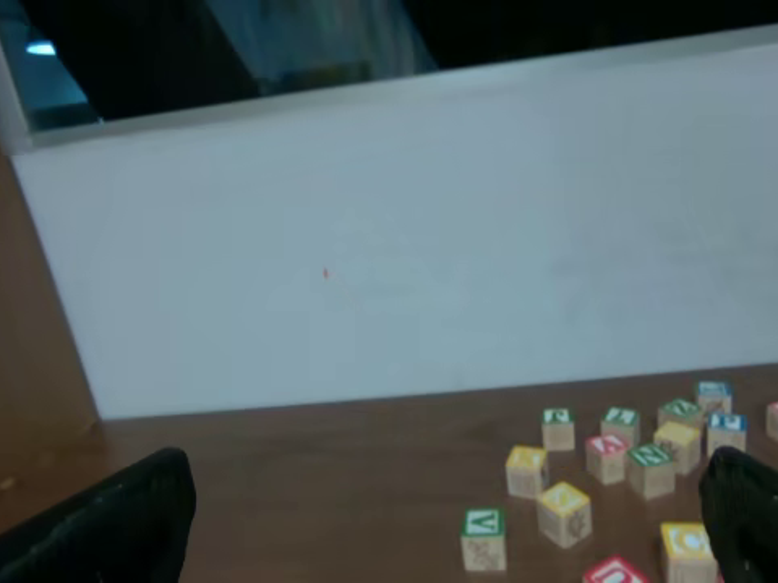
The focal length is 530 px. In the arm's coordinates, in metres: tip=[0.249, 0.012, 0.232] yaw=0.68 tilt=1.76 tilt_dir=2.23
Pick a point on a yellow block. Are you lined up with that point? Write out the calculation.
Yellow block: pixel (686, 540)
Spot straight below the gripper: below the picture
Error right in the picture ≈ 0.140 m
Error up in the picture ≈ 0.206 m
Picture right, in the arm's axes = (cos(yaw), sin(yaw)) = (cos(0.68), sin(0.68)) = (0.778, 0.629)
Picture up, in the arm's axes = (-sin(yaw), cos(yaw)) = (-0.629, 0.778)
Move = error right × picture right + error up × picture up = 0.140 × (0.778, 0.629) + 0.206 × (-0.629, 0.778) = (-0.021, 0.248) m
Goal = tip + move = (0.249, 0.012) + (-0.021, 0.248) = (0.228, 0.260) m
Length of the move = √((-0.021)² + 0.248²) = 0.249 m
Lined up (within 0.02 m)? 0.249 ≥ 0.02, so no
